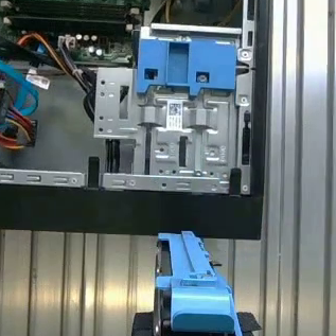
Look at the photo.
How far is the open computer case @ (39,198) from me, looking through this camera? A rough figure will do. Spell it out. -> thirty-three centimetres
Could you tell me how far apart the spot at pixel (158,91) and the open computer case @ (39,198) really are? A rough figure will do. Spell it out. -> thirteen centimetres
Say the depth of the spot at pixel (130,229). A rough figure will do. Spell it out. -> thirty-four centimetres
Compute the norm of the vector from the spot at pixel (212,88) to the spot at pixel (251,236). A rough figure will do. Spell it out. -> thirteen centimetres
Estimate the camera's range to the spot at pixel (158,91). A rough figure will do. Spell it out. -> thirty-five centimetres
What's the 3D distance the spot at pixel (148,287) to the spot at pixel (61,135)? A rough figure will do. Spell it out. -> twenty-one centimetres
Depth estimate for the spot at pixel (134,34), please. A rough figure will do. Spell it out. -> thirty-seven centimetres
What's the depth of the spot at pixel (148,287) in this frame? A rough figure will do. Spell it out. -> fifty centimetres
